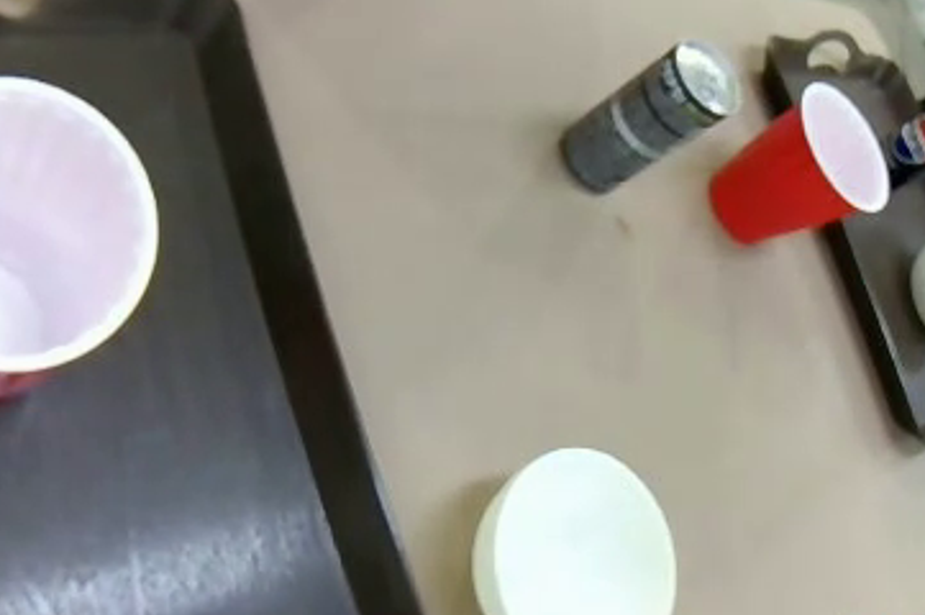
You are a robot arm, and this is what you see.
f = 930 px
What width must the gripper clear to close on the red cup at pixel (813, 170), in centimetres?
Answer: Around 8.0 centimetres.
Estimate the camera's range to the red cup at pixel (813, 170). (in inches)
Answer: Around 23.3 inches.
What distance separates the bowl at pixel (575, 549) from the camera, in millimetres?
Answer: Around 436 millimetres.
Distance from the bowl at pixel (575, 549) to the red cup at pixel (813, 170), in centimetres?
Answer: Around 30.7 centimetres.
